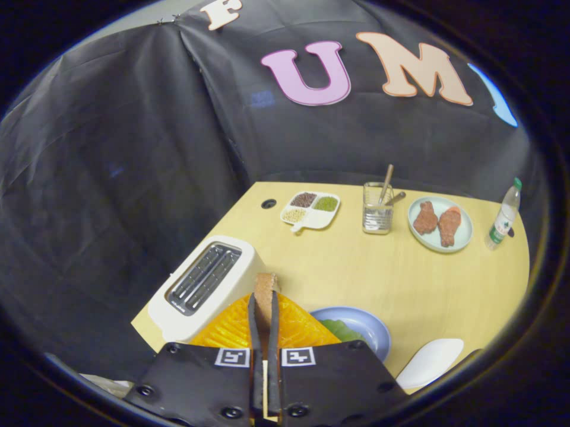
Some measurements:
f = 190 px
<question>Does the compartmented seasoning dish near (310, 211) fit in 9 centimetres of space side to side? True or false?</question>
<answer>False.</answer>
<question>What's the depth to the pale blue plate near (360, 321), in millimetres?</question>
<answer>275 millimetres or so.</answer>
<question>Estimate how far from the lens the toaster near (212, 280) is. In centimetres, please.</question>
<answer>The depth is 27.4 centimetres.</answer>
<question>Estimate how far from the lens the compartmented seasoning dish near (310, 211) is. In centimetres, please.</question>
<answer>Looks like 55.2 centimetres.</answer>
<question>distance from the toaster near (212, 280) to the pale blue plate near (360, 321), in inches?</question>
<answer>Around 10.6 inches, point to point.</answer>
